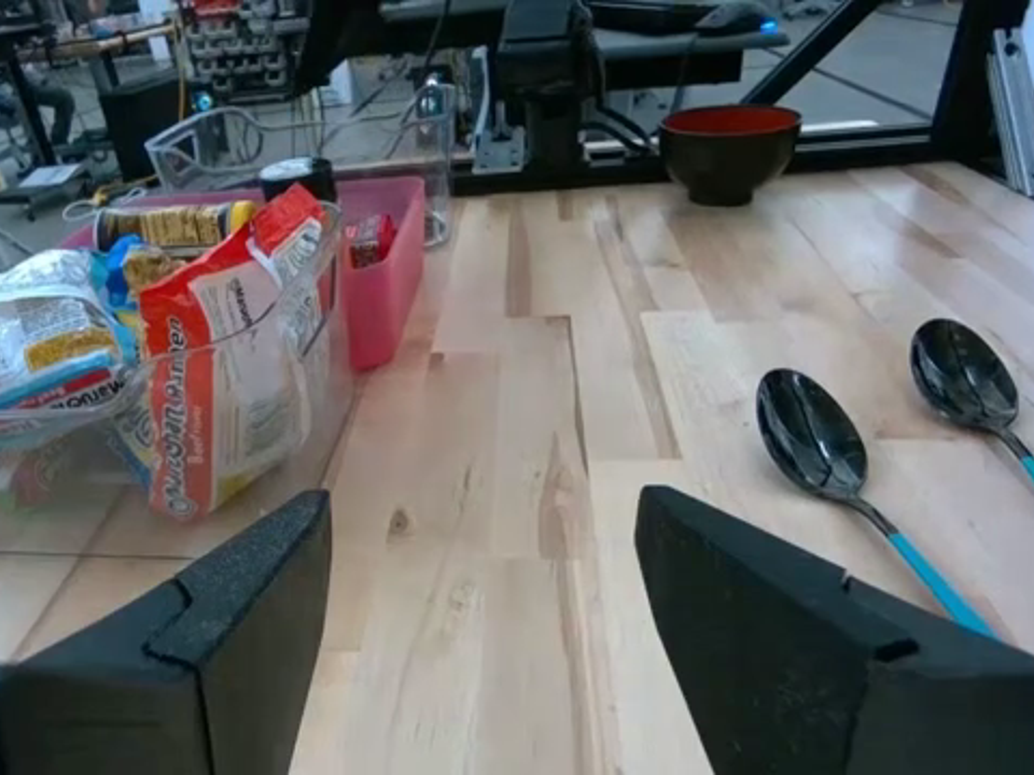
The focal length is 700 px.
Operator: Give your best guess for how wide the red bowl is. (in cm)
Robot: roughly 10.1 centimetres
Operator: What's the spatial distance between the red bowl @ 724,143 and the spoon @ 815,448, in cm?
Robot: I get 36.0 centimetres.
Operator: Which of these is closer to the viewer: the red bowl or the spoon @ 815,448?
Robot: The spoon is nearer.
